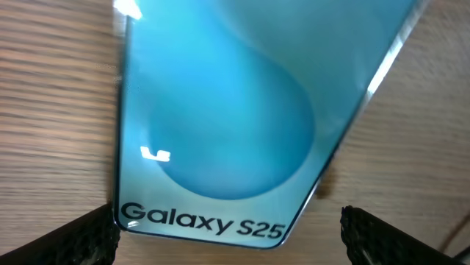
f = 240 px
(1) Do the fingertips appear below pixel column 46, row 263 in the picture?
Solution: No.
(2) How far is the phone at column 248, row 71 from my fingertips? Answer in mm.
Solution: That's about 58 mm.
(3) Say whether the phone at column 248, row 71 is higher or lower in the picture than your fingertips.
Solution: The phone at column 248, row 71 is higher in the picture.
